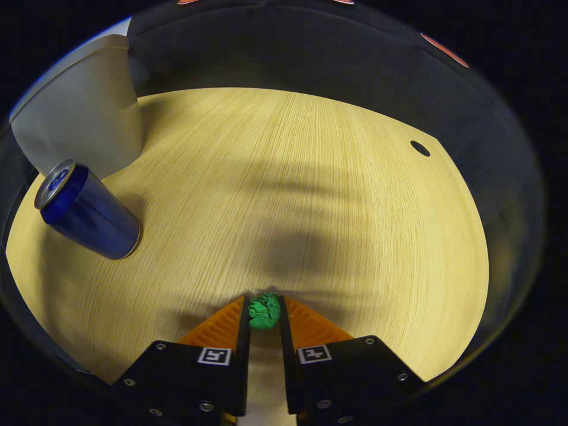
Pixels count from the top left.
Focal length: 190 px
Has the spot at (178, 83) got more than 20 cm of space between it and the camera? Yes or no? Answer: Yes.
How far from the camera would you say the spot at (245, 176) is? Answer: About 21.6 cm.
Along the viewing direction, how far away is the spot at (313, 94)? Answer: About 38.5 cm.
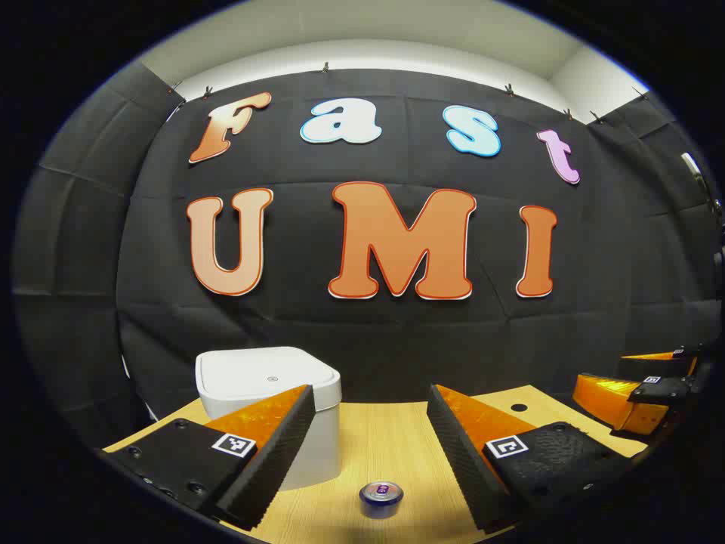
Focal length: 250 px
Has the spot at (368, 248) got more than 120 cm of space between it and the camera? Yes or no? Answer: No.
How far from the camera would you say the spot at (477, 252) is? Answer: About 59.4 cm.
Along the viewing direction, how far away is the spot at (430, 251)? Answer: About 59.2 cm.
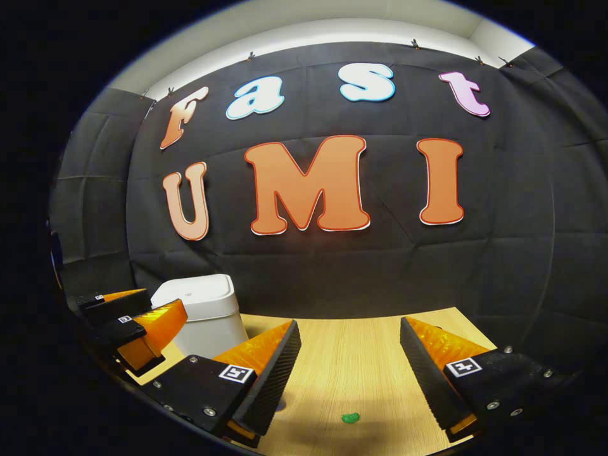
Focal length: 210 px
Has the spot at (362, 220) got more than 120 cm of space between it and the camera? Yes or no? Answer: No.
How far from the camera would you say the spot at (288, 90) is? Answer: About 57.7 cm.
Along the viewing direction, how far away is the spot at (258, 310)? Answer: About 73.2 cm.
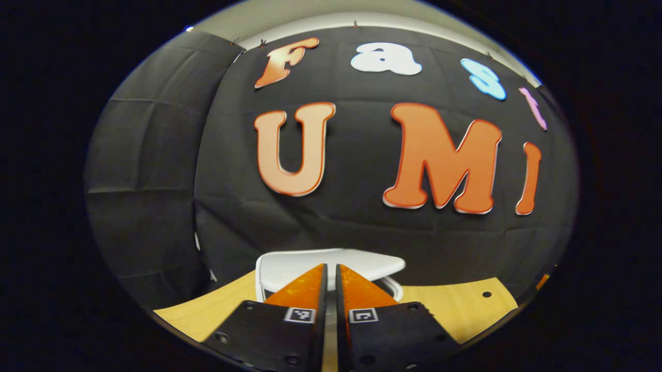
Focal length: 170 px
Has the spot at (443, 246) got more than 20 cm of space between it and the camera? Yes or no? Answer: Yes.
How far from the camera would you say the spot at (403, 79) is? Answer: About 37.3 cm.
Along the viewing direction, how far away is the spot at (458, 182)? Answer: About 36.6 cm.
